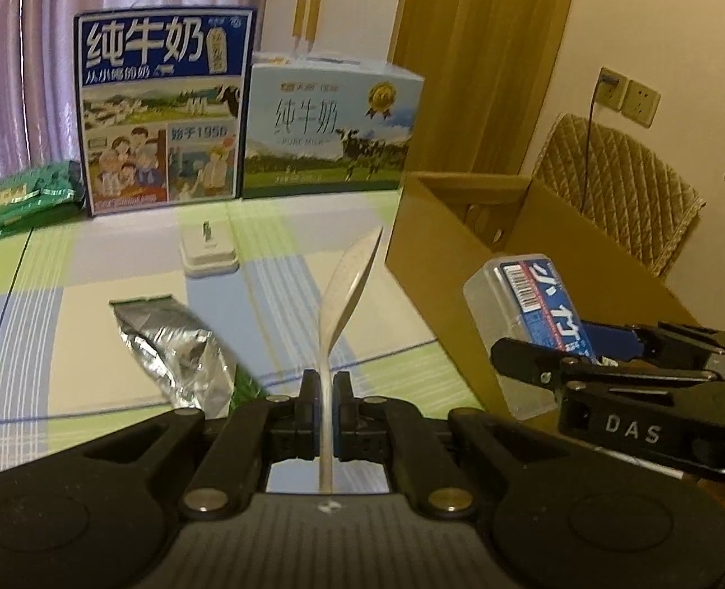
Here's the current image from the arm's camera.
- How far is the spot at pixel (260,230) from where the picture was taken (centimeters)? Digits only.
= 53.5
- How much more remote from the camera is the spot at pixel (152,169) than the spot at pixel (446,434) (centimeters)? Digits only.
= 39.5
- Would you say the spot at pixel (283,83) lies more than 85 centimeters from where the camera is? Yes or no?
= No.
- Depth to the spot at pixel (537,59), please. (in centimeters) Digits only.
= 84.8
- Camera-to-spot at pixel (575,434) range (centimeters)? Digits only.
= 13.2
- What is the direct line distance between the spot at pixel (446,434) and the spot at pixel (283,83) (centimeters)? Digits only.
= 52.3
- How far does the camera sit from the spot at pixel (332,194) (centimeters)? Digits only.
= 65.0
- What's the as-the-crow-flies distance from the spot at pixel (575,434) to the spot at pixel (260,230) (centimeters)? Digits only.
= 47.5
